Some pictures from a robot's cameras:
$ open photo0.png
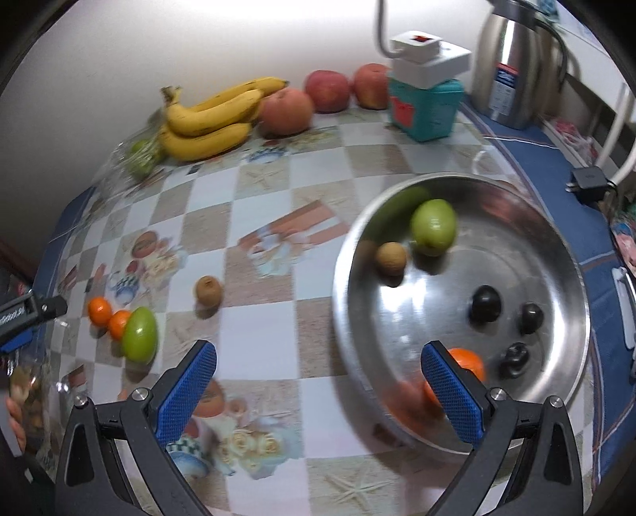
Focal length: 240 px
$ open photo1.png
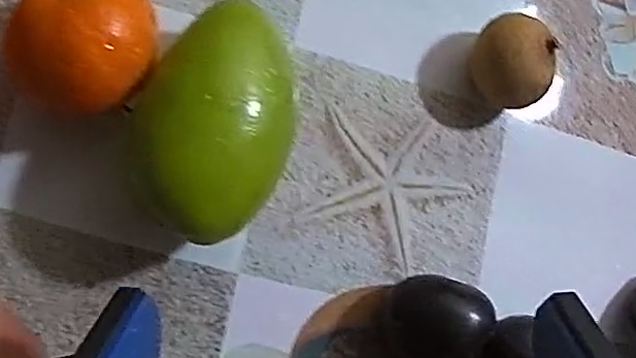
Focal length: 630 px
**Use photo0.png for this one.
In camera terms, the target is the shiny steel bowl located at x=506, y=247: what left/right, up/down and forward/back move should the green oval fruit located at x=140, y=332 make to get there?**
33 cm to the right; 7 cm up; 1 cm forward.

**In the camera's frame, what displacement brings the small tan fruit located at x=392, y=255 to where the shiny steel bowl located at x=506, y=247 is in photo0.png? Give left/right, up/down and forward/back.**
12 cm to the right; 1 cm up; 1 cm forward.

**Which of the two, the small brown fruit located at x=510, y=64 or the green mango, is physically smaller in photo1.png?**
The small brown fruit.

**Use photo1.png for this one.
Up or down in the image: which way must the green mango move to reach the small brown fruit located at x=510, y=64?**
Up.

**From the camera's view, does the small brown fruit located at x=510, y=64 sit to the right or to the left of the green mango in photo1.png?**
Right.

